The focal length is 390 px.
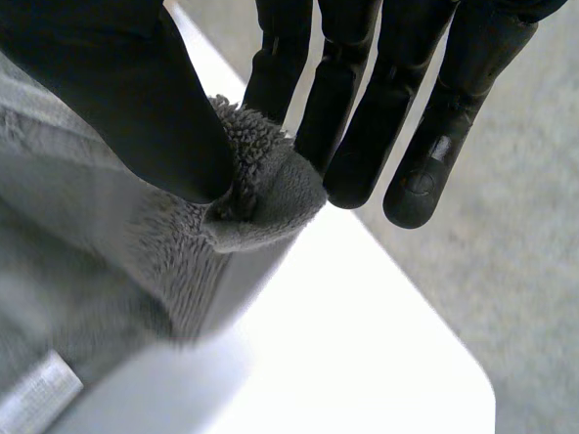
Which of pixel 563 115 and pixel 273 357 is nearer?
pixel 273 357

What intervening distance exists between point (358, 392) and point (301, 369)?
0.077m

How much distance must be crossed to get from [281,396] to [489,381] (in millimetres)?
470

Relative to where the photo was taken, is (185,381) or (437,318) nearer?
(185,381)

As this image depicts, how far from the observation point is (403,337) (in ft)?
1.763

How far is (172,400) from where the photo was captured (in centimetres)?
27.3

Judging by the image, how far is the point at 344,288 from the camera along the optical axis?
515 mm

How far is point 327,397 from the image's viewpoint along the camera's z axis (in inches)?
14.50

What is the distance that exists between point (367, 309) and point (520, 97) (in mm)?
374

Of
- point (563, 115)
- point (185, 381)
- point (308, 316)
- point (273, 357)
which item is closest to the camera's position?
point (185, 381)

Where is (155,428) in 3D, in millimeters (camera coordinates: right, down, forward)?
(-89, 140, 254)

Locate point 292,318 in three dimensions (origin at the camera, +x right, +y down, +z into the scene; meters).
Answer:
(0.004, 0.108, 0.410)

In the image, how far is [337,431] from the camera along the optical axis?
0.351 m

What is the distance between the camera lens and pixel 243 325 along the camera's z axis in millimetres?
359

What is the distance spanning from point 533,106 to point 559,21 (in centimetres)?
10.9

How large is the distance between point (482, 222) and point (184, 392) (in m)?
0.513

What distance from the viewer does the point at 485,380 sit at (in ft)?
2.061

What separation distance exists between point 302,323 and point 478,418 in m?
0.323

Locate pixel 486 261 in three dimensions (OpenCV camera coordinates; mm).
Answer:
(316, 71, 613)

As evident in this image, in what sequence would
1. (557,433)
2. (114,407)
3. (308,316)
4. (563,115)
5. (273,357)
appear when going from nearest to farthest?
(114,407) → (273,357) → (308,316) → (563,115) → (557,433)

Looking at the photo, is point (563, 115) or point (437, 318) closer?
point (563, 115)

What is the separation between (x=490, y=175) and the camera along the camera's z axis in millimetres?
584

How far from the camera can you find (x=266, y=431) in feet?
1.000
